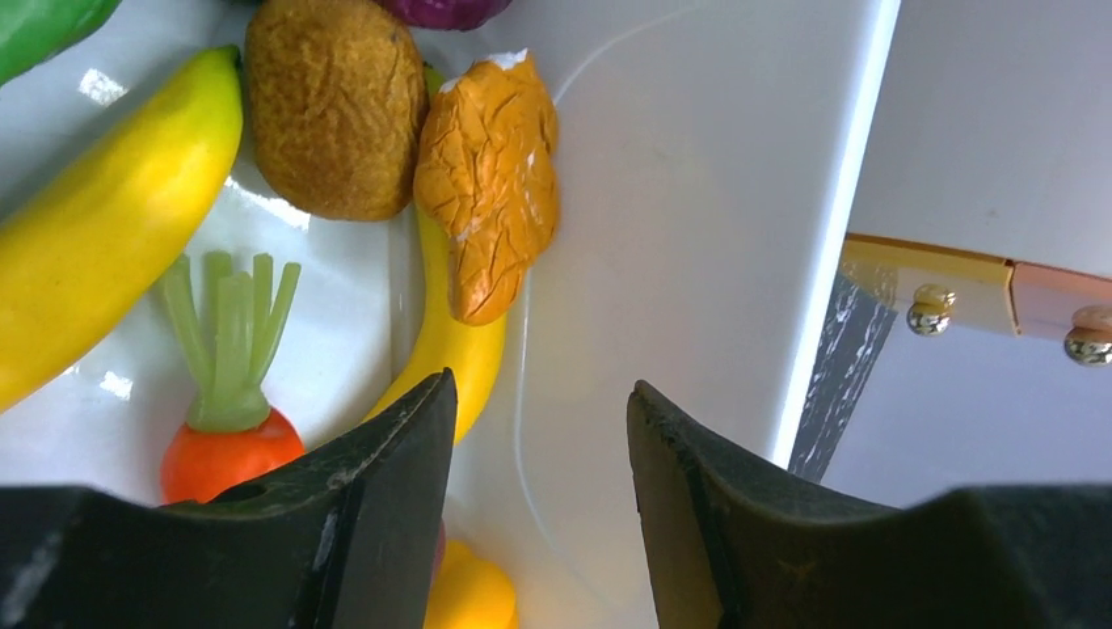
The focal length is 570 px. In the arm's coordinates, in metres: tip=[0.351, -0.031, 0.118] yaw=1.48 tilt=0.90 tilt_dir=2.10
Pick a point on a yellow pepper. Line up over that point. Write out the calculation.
Yellow pepper: at (472, 596)
Going straight down, the gripper lands at: (352, 296)
Gap right in the picture ≈ 0.009 m
Gap up in the picture ≈ -0.125 m
Picture right, in the arm's axes = (cos(yaw), sin(yaw)) = (cos(1.48), sin(1.48)) = (0.091, 0.996)
Picture up, in the arm's axes = (-sin(yaw), cos(yaw)) = (-0.996, 0.091)
Move = gap right × picture right + gap up × picture up = 0.009 × (0.091, 0.996) + (-0.125) × (-0.996, 0.091) = (0.125, -0.002) m
Target = tip + move = (0.351, -0.031) + (0.125, -0.002) = (0.476, -0.033) m
Distance to move = √(0.125² + (-0.002)²) = 0.125 m
Lined up before moving (within 0.02 m)? 0.125 ≥ 0.02, so no
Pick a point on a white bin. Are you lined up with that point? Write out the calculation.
White bin: at (716, 91)
Going straight down, the gripper lands at: (352, 296)
Gap right in the picture ≈ 0.070 m
Gap up in the picture ≈ 0.073 m
Picture right, in the arm's axes = (cos(yaw), sin(yaw)) = (cos(1.48), sin(1.48)) = (0.091, 0.996)
Picture up, in the arm's axes = (-sin(yaw), cos(yaw)) = (-0.996, 0.091)
Move = gap right × picture right + gap up × picture up = 0.070 × (0.091, 0.996) + 0.073 × (-0.996, 0.091) = (-0.066, 0.076) m
Target = tip + move = (0.351, -0.031) + (-0.066, 0.076) = (0.285, 0.045) m
Distance to move = √((-0.066)² + 0.076²) = 0.101 m
Lined up (within 0.02 m)? 0.101 ≥ 0.02, so no
